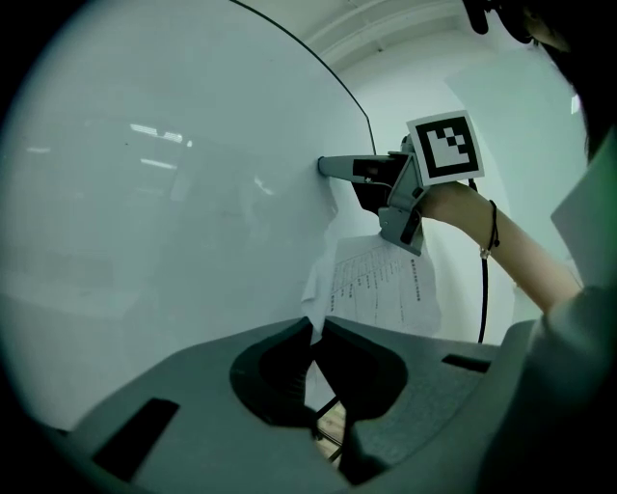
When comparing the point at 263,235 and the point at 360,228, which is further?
the point at 360,228

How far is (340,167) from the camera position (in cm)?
17.6

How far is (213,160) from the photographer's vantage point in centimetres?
10.2

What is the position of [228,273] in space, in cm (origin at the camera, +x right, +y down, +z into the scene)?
(-6.7, 2.2, 10.9)

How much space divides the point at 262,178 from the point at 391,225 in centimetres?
15.9

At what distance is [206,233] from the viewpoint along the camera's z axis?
0.326 feet

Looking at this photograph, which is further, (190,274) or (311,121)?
(311,121)

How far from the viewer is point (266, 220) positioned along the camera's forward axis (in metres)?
0.139

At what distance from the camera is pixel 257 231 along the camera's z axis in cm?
13.1

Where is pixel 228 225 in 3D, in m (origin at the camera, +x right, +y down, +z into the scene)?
(-0.069, -0.018, 0.112)

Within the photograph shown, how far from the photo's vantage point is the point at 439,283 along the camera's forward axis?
612 millimetres

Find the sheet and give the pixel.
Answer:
(381, 288)

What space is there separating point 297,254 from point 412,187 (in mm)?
140

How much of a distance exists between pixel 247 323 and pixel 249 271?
4.8cm

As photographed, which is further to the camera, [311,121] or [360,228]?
[360,228]

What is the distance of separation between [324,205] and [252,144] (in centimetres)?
12.3

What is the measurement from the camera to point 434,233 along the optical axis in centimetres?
66.0

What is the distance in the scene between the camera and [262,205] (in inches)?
5.38
